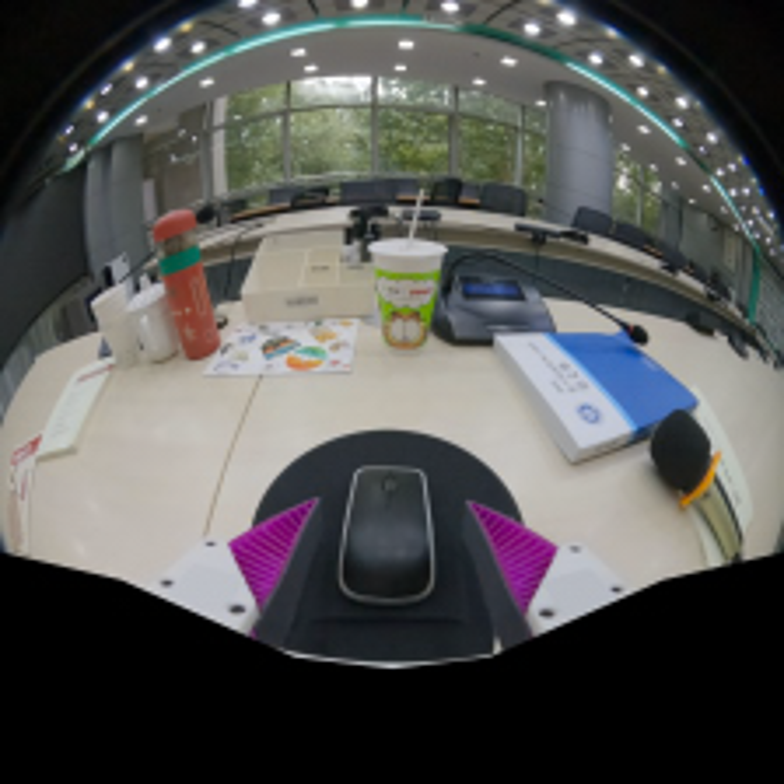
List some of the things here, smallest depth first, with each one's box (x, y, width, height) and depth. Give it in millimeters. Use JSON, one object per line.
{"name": "black mouse pad", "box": [256, 430, 266, 232], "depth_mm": 152}
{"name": "black computer mouse", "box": [340, 466, 94, 140], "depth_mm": 172}
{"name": "red bottle", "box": [154, 210, 66, 150], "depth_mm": 288}
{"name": "blue and white book", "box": [494, 332, 202, 130], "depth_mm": 296}
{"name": "green and white cup", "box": [368, 238, 80, 116], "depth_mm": 320}
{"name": "white mug", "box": [126, 284, 52, 76], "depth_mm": 349}
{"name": "conference microphone", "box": [196, 203, 21, 21], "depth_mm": 352}
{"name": "black foam ball", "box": [630, 326, 18, 20], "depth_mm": 366}
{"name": "colorful sticker sheet", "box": [203, 318, 154, 56], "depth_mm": 409}
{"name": "beige storage box", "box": [242, 245, 132, 81], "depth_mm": 466}

